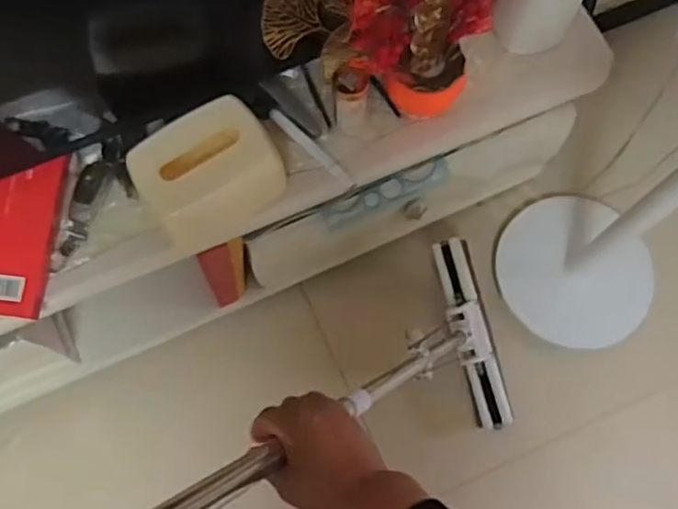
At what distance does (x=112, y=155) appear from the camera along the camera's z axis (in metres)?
0.847

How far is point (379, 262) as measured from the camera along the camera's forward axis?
1274mm

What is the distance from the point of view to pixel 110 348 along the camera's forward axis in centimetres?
115.5

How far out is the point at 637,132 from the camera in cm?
135.2

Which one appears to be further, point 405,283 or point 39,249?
point 405,283

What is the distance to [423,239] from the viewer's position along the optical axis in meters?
1.277

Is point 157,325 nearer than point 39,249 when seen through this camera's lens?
No

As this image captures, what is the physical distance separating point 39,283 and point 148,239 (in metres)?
0.144

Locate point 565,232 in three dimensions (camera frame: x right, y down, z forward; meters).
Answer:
(0.434, -0.041, 1.235)

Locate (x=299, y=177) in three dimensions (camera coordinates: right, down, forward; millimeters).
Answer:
(-52, -100, 841)

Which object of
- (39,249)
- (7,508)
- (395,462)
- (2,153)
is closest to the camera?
(39,249)

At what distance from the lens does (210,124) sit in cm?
75.9

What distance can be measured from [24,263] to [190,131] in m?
0.269

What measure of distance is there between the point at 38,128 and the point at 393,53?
0.489m

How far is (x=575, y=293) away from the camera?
1247 millimetres

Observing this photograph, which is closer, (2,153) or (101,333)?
(2,153)

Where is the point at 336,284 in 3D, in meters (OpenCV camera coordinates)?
(-0.005, 0.059, 1.264)

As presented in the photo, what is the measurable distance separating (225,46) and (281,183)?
0.657 feet

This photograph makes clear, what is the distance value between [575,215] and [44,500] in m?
1.152

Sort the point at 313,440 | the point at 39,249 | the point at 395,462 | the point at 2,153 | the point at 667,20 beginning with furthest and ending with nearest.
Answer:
the point at 667,20 > the point at 395,462 > the point at 2,153 > the point at 39,249 > the point at 313,440

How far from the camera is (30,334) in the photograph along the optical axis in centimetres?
106.7

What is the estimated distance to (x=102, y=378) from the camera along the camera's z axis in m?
1.251

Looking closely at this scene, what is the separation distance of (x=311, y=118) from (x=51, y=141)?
35.4 centimetres
